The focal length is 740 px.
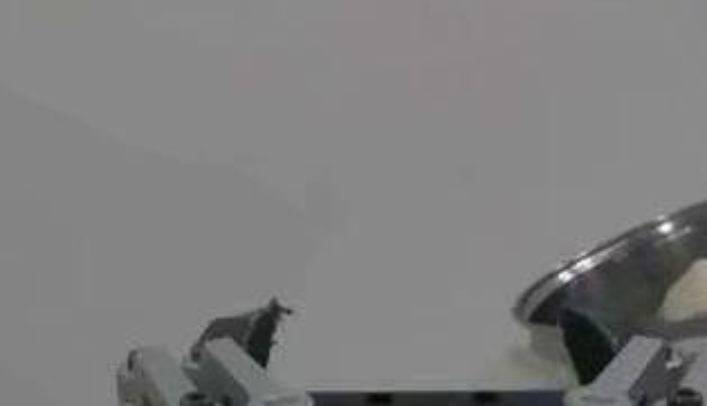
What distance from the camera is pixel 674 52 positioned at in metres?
0.737

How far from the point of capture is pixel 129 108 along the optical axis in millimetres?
664

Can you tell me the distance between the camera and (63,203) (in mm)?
659

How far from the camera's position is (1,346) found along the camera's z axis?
65.3cm

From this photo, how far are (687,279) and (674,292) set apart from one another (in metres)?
0.012

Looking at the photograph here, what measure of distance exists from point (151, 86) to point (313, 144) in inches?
6.08

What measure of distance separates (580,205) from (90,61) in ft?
1.564

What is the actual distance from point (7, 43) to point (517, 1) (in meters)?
0.476

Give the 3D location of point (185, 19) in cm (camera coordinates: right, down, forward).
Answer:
(-15.3, -16.8, 66.9)

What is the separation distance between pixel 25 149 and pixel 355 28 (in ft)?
1.032

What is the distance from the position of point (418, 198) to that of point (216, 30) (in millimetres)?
243

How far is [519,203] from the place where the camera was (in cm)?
70.7

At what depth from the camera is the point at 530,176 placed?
71.0cm

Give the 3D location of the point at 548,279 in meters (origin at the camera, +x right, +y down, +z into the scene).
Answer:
(0.131, 0.050, 0.495)

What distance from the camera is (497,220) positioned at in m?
0.704

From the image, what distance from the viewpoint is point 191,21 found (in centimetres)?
67.0

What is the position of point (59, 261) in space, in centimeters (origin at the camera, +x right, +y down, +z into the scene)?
(-25.6, 5.0, 65.8)

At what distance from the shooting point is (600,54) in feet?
2.381
